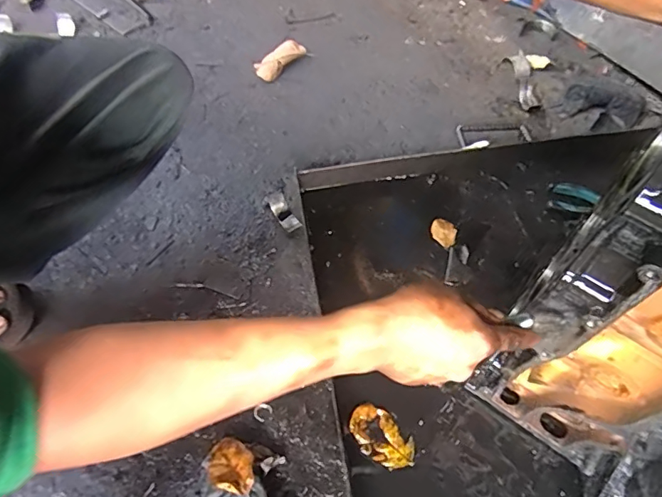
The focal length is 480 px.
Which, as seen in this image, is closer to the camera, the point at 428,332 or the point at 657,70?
the point at 428,332

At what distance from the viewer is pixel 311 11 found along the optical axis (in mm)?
1111

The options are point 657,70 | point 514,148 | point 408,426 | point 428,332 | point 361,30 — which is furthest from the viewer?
point 361,30

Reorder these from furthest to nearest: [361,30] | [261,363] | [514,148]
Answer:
[361,30], [514,148], [261,363]

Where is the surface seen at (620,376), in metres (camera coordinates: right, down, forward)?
(0.271, 0.120, 0.451)

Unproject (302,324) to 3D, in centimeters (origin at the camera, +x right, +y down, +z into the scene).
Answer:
(-1.9, 5.2, 33.0)

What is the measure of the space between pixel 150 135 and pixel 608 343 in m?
0.53

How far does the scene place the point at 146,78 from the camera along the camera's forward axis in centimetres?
55.4

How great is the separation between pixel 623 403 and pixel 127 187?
0.64m

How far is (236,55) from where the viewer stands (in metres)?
1.01

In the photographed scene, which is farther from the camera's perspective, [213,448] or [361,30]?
[361,30]

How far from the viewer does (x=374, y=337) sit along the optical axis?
33.4 cm

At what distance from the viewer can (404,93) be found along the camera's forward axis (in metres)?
0.97

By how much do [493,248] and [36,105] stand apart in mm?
642

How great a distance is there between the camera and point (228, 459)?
566mm

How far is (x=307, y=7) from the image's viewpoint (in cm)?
111.8

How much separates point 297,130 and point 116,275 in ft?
1.33

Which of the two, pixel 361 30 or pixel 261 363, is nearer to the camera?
pixel 261 363

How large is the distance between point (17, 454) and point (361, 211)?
60.7 cm

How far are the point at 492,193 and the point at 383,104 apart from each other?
0.29m

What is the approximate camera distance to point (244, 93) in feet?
3.11

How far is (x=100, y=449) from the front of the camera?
286 mm

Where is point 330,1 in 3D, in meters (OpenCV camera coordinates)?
(-0.001, -0.582, 1.134)
